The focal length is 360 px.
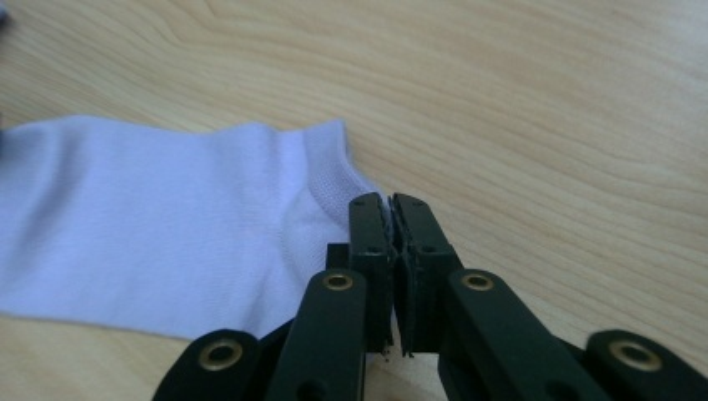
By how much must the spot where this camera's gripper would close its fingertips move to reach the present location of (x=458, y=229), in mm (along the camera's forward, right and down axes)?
(21, 30, 4)

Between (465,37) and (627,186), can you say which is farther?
(465,37)

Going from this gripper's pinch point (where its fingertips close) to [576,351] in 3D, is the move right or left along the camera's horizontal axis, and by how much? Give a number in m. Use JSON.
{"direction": "right", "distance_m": 0.028}

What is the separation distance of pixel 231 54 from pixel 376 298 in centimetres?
15.8

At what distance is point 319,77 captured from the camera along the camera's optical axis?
0.570ft

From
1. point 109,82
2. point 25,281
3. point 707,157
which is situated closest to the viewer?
point 25,281

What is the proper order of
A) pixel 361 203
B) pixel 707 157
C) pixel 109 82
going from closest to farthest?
1. pixel 361 203
2. pixel 707 157
3. pixel 109 82

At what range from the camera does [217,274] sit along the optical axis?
10.9 centimetres

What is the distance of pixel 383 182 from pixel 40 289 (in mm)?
127

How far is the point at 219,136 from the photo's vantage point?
0.146m

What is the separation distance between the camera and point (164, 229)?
0.118 metres

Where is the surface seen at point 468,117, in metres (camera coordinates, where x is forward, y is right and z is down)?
(0.159, 0.050, -0.036)

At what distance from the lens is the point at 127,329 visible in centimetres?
11.8

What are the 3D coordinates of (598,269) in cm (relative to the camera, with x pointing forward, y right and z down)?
(12.5, 8.5, 2.4)

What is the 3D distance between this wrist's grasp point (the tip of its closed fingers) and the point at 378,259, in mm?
37

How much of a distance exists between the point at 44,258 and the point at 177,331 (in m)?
0.059

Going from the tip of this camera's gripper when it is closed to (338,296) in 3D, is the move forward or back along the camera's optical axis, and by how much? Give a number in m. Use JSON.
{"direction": "back", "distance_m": 0.047}

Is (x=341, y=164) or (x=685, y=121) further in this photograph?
(x=685, y=121)

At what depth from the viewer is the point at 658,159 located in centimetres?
14.6

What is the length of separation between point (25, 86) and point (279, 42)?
0.125 meters

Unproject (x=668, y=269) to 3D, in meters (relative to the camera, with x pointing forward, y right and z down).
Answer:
(0.124, 0.108, 0.024)

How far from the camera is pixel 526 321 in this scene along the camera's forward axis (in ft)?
0.193

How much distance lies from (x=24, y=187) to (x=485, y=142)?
185 mm

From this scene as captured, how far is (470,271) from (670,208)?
0.375 ft

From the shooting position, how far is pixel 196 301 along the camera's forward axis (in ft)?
0.394

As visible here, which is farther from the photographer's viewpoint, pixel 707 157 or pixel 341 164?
pixel 707 157

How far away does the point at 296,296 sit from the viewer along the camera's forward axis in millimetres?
97
